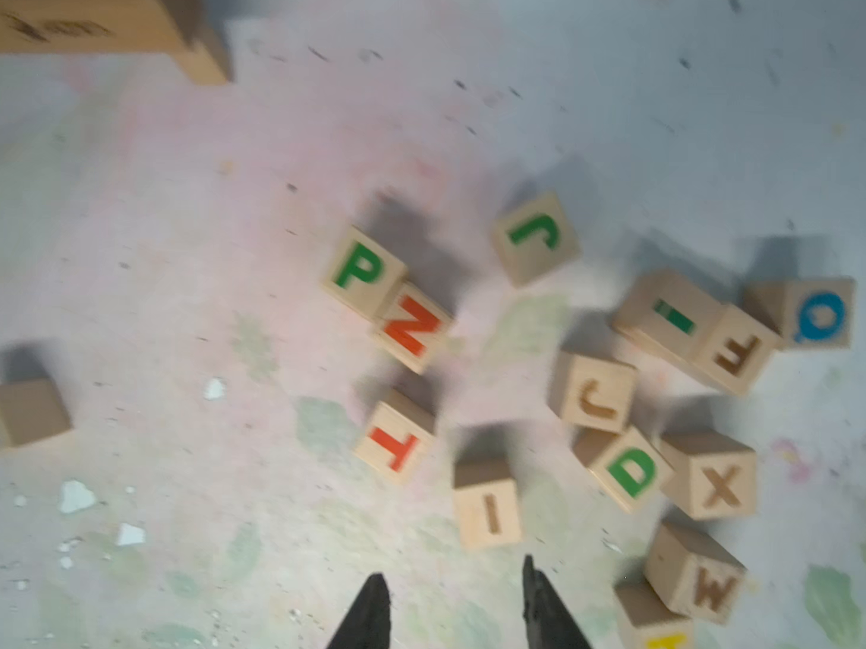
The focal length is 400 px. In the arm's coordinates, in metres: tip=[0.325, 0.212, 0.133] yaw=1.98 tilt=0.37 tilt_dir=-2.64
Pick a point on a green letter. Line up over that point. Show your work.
Green letter: at (352, 269)
Where the gripper would land: (455, 436)
Gap right in the image: about -0.045 m
Gap up in the image: about 0.078 m
Image right, in the arm's axes = (cos(yaw), sin(yaw)) = (cos(1.98), sin(1.98)) = (-0.398, 0.917)
Image up, in the arm's axes = (-sin(yaw), cos(yaw)) = (-0.917, -0.398)
Move = gap right * image right + gap up * image up = -0.045 * (-0.398, 0.917) + 0.078 * (-0.917, -0.398) = (-0.054, -0.072) m
New position = tip + move = (0.325, 0.212) + (-0.054, -0.072) = (0.271, 0.140) m
Length of the move = sqrt((-0.054)^2 + (-0.072)^2) = 0.090 m
Lined up before the move (within 0.02 m)? 0.090 >= 0.02, so no
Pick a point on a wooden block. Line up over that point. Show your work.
Wooden block: at (696, 576)
Where the gripper would land: (455, 436)
Gap right in the image: about 0.116 m
Gap up in the image: about -0.055 m
Image right, in the arm's axes = (cos(yaw), sin(yaw)) = (cos(1.98), sin(1.98)) = (-0.398, 0.917)
Image up, in the arm's axes = (-sin(yaw), cos(yaw)) = (-0.917, -0.398)
Move = gap right * image right + gap up * image up = 0.116 * (-0.398, 0.917) + (-0.055) * (-0.917, -0.398) = (0.004, 0.128) m
New position = tip + move = (0.325, 0.212) + (0.004, 0.128) = (0.329, 0.340) m
Length of the move = sqrt(0.004^2 + 0.128^2) = 0.128 m
Lined up before the move (within 0.02 m)? 0.128 >= 0.02, so no
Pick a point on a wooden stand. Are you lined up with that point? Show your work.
Wooden stand: at (129, 34)
Where the gripper would land: (455, 436)
Gap right in the image: about -0.121 m
Gap up in the image: about 0.157 m
Image right, in the arm's axes = (cos(yaw), sin(yaw)) = (cos(1.98), sin(1.98)) = (-0.398, 0.917)
Image up, in the arm's axes = (-sin(yaw), cos(yaw)) = (-0.917, -0.398)
Move = gap right * image right + gap up * image up = -0.121 * (-0.398, 0.917) + 0.157 * (-0.917, -0.398) = (-0.096, -0.173) m
New position = tip + move = (0.325, 0.212) + (-0.096, -0.173) = (0.229, 0.039) m
Length of the move = sqrt((-0.096)^2 + (-0.173)^2) = 0.198 m
Lined up (within 0.02 m)? 0.198 >= 0.02, so no
